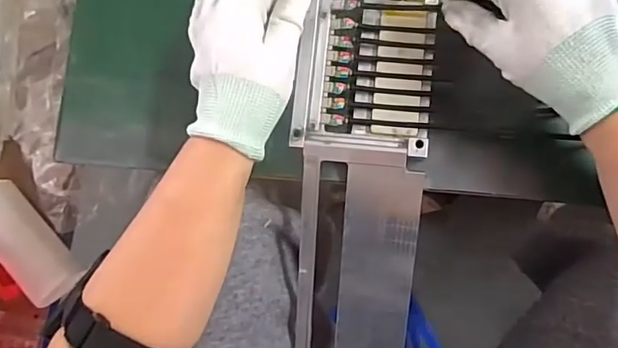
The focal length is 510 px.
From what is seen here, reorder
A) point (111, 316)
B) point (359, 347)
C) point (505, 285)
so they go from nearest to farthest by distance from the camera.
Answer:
1. point (111, 316)
2. point (359, 347)
3. point (505, 285)

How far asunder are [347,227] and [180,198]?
12.4cm

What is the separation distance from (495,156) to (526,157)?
22mm

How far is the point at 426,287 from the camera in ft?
3.32

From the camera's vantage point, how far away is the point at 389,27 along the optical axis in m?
0.38

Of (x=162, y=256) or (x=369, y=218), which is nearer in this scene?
(x=162, y=256)

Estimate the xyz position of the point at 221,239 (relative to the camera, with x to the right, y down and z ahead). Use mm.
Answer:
(-56, 44, 345)

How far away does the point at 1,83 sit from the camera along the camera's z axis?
521 mm

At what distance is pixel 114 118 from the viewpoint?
0.39 meters

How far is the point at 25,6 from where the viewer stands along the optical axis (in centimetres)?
71.9

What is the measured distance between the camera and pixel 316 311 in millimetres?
407

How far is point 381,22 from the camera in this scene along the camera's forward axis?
37.7cm

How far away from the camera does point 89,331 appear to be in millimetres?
322

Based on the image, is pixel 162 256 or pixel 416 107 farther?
pixel 416 107

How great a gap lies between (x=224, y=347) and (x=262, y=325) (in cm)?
3.2

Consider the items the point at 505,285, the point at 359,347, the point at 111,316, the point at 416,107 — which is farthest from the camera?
the point at 505,285

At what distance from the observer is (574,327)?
383 millimetres

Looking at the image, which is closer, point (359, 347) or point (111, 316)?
point (111, 316)

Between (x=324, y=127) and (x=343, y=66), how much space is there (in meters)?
0.05

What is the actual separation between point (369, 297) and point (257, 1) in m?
0.23

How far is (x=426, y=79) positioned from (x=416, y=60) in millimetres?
16

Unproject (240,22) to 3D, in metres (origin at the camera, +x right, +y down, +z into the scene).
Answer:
(-0.042, -0.098, 0.333)

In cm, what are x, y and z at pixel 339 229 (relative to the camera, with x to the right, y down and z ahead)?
(2.5, 4.2, 38.4)
